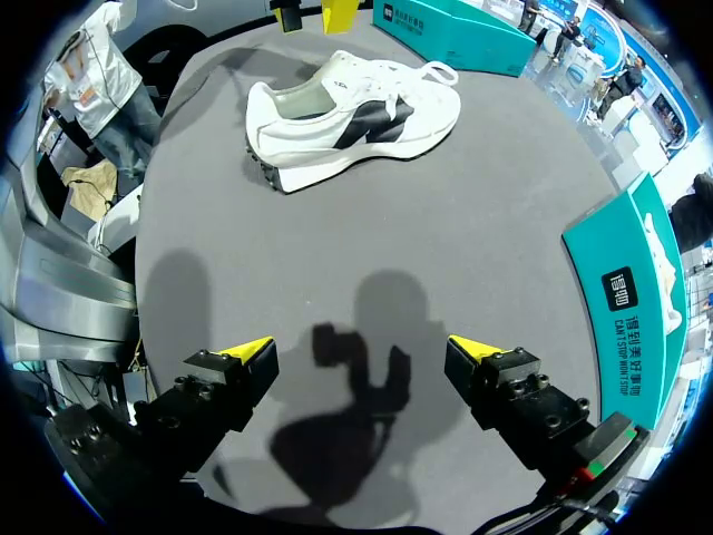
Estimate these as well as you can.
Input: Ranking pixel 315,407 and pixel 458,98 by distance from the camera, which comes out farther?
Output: pixel 458,98
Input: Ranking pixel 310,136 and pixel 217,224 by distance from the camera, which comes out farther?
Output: pixel 217,224
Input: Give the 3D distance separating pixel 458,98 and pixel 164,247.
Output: approximately 462mm
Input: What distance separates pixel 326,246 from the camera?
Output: approximately 245mm
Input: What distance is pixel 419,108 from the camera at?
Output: approximately 237mm
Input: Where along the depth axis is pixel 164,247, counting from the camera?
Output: approximately 239mm
